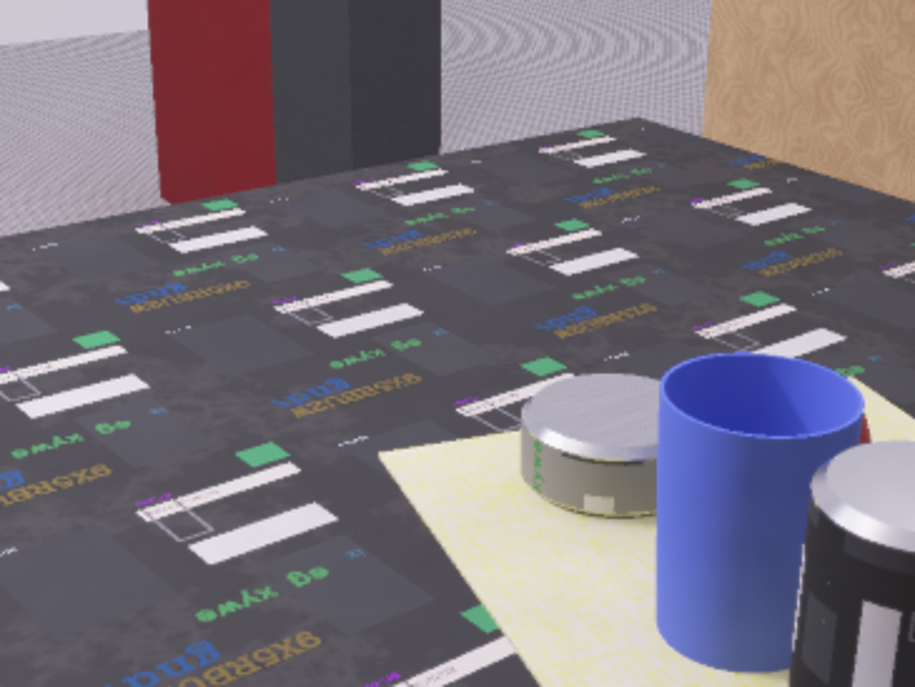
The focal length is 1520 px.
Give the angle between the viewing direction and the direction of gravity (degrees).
~67 deg.
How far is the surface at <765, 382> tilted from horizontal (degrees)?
~88 deg.
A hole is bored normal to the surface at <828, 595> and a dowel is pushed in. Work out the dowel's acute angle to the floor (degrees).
~0 deg.
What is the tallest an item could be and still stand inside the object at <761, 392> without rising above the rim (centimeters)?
~9.4 cm.
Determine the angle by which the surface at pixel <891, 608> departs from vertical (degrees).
~0 deg.
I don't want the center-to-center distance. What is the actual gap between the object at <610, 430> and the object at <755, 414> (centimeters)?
~2.1 cm.
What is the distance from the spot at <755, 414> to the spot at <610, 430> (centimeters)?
~9.0 cm.
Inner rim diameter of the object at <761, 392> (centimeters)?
~7.1 cm.
